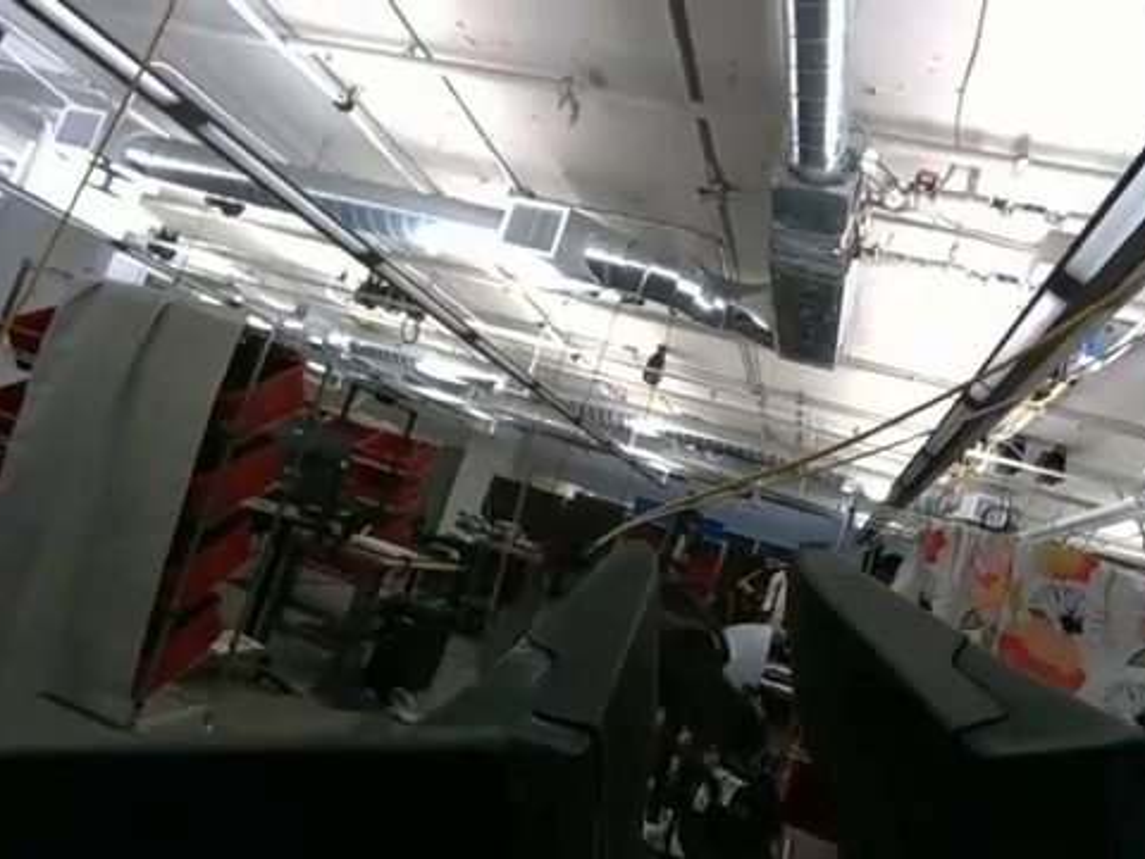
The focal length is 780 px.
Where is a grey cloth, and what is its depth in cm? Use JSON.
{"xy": [51, 628], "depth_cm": 287.7}
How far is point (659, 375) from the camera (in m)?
5.64
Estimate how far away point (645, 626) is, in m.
0.08
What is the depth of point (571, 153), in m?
3.91
